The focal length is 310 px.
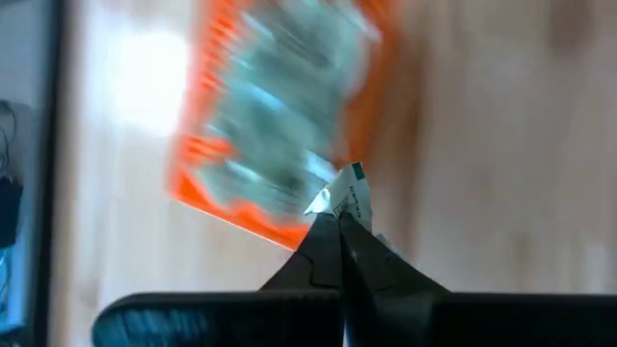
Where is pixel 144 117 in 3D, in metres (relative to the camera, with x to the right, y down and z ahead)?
(-0.156, -0.055, 0.291)

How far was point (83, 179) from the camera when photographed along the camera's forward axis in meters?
0.339

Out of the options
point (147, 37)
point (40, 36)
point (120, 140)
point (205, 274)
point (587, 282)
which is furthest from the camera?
point (40, 36)

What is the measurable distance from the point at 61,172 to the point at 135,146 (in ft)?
0.460

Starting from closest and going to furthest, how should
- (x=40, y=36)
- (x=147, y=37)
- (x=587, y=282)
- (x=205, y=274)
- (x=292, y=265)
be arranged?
(x=292, y=265)
(x=587, y=282)
(x=205, y=274)
(x=147, y=37)
(x=40, y=36)

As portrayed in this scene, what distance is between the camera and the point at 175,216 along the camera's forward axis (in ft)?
0.895

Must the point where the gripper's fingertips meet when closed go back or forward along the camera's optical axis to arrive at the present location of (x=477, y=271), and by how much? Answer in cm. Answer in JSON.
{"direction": "forward", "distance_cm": 5.6}

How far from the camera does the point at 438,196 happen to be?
0.175 metres

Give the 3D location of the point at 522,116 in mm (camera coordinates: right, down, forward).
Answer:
(107, -30, 156)

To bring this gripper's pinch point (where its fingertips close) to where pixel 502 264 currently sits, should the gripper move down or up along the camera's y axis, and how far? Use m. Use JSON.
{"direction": "down", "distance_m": 0.027}

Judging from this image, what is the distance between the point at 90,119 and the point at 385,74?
0.316 m

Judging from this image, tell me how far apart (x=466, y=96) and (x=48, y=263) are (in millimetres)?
473

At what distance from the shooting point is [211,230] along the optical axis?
0.832ft

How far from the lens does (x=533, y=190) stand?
15.4cm

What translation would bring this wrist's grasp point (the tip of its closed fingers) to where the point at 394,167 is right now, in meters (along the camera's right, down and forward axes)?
(0.040, -0.024, 0.077)

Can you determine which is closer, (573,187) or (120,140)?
(573,187)

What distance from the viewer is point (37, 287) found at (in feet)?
1.211

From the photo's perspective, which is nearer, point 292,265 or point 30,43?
point 292,265

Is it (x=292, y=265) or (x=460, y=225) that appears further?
(x=460, y=225)

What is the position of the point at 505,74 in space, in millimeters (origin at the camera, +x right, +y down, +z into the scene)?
(101, -52, 159)

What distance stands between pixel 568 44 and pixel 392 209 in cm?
11.8

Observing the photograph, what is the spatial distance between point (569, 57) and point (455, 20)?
5.7cm

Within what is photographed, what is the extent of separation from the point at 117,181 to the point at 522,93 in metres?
0.343

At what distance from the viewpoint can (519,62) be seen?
0.157 meters

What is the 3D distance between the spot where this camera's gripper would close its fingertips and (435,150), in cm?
9.5

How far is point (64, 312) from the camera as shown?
360 millimetres

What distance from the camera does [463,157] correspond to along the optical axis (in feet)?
0.554
